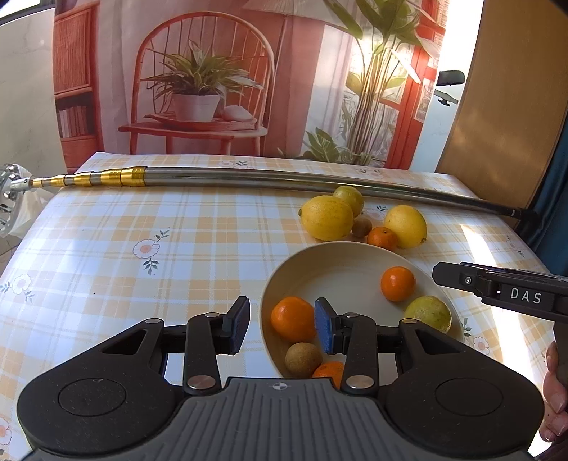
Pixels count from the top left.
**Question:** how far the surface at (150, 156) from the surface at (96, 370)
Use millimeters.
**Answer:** 491 millimeters or so.

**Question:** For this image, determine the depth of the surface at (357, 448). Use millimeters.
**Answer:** I'd say 38 millimeters.

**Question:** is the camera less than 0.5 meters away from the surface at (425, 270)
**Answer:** yes

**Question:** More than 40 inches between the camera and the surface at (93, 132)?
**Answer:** no

